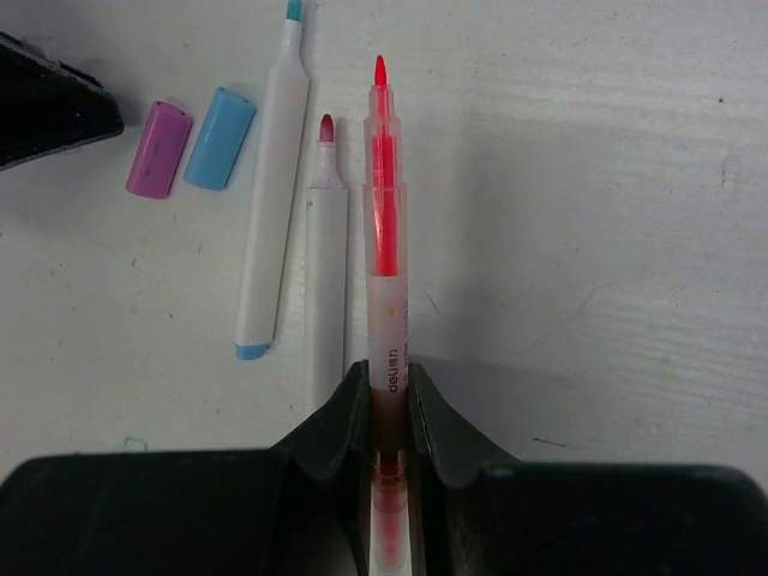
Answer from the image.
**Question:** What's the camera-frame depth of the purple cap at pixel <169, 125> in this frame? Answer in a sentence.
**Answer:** Its depth is about 149 mm.

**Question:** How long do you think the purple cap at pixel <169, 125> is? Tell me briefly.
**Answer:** Around 31 mm, longest side.

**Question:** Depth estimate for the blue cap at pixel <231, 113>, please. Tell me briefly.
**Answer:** Maybe 142 mm.

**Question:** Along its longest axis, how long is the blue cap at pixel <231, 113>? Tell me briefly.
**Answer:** About 31 mm, I think.

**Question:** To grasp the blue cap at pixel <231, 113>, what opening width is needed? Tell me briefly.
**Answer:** Somewhere near 13 mm.

